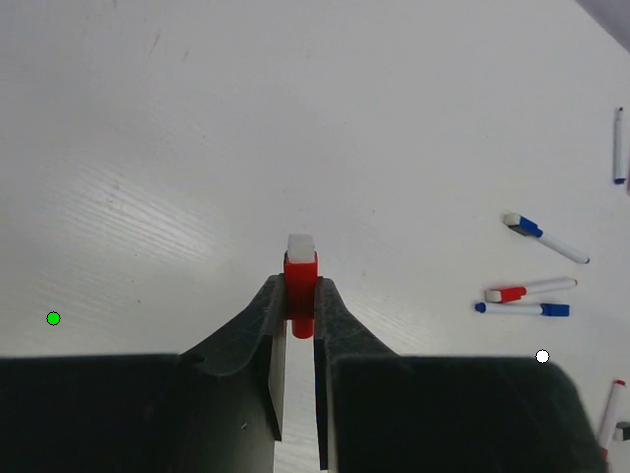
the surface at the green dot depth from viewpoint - 9.2 inches
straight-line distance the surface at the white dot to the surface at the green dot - 16.0 inches
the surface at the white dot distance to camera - 14.5 inches
